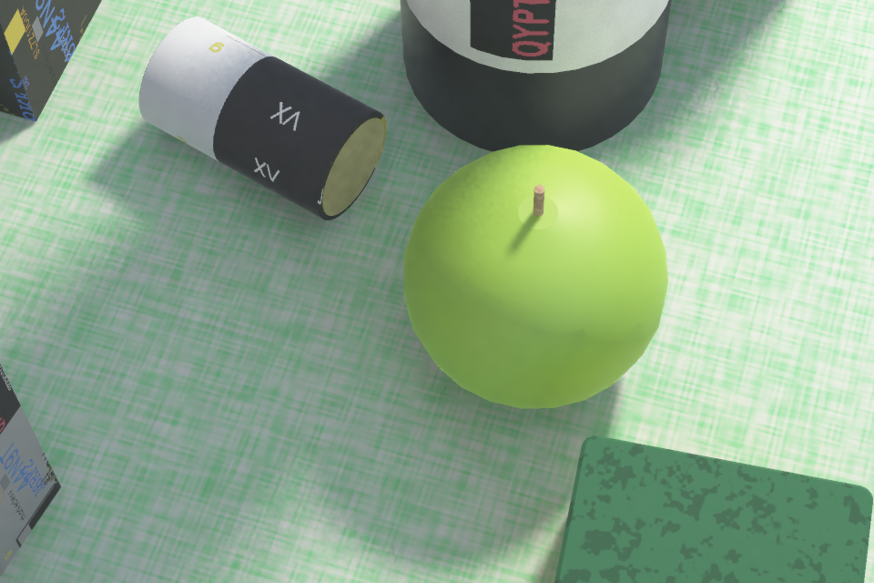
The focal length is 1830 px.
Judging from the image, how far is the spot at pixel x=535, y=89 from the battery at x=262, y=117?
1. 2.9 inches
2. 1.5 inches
1
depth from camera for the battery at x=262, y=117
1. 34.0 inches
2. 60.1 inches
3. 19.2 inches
3
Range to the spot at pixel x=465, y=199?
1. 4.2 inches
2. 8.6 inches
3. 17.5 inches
3
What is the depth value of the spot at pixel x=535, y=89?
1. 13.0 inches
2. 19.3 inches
2
